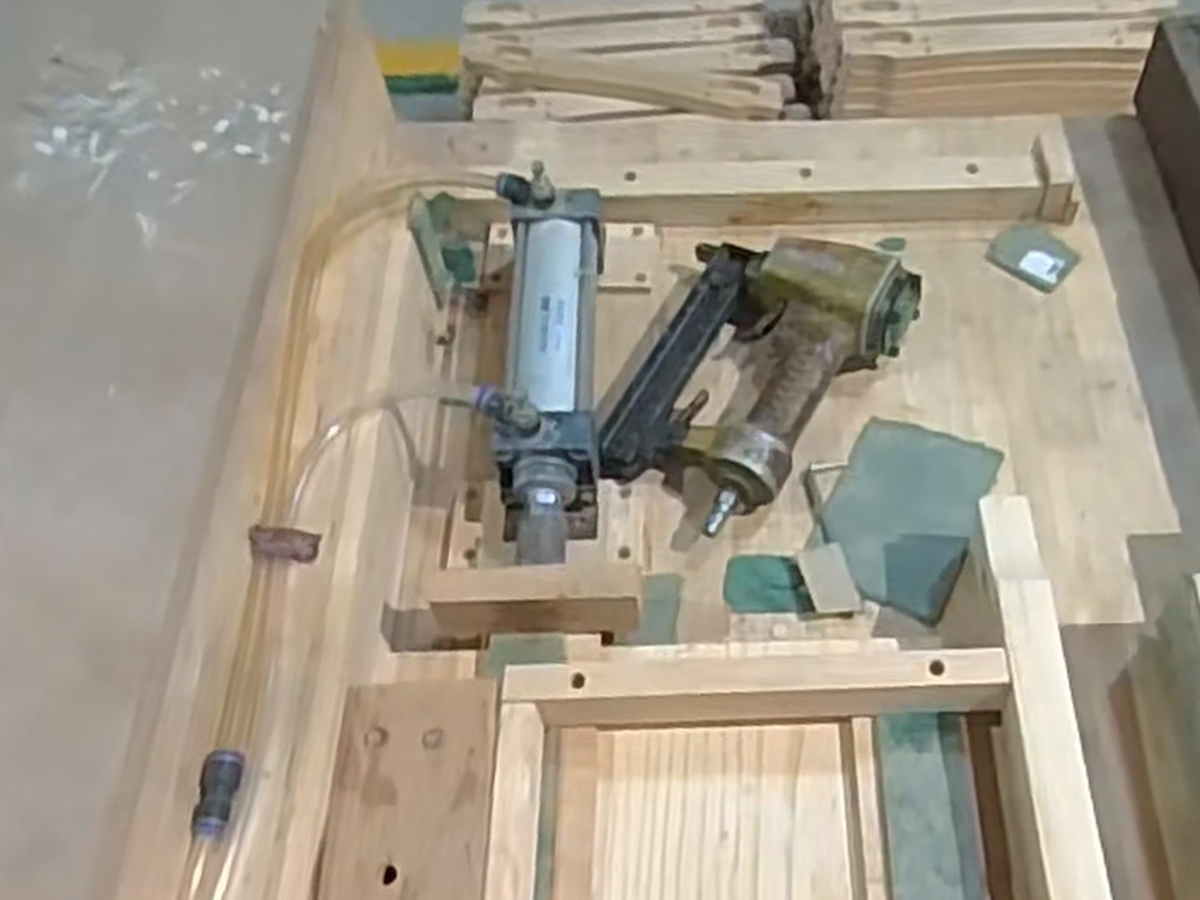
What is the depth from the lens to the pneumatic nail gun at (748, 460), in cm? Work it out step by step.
Edges: (887, 252), (709, 537)
Real size across the view ≈ 22.1 cm
Size in the image = sqrt((887 - 709)^2 + (537 - 252)^2) = 336 px
Focal length ≈ 1120 px
Depth = focal length * real size / size in the image = 1120 * 22.1 / 336 = 73.7 cm
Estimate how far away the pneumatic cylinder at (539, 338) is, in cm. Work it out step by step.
Edges: (541, 162), (531, 565)
Real size across the view ≈ 25.8 cm
Size in the image = sqrt((541 - 531)^2 + (565 - 162)^2) = 403 px
Depth = focal length * real size / size in the image = 1120 * 25.8 / 403 = 71.7 cm
